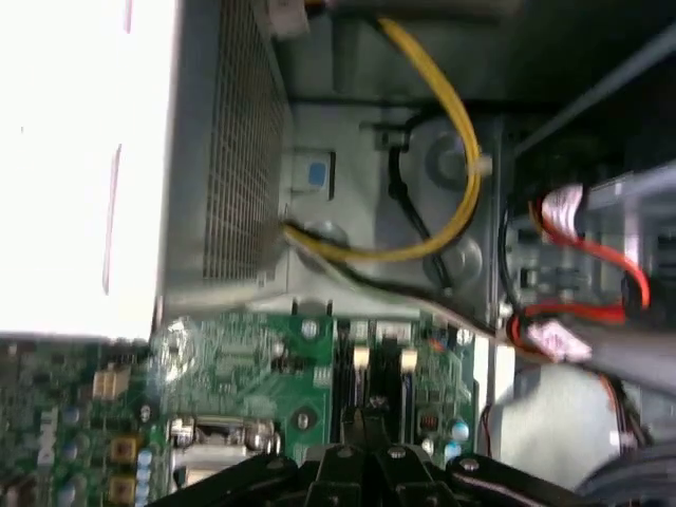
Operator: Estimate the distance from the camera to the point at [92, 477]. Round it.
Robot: 20 centimeters
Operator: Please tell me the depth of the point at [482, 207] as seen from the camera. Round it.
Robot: 21 centimeters
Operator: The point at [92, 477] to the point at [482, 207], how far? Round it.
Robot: 23 centimeters
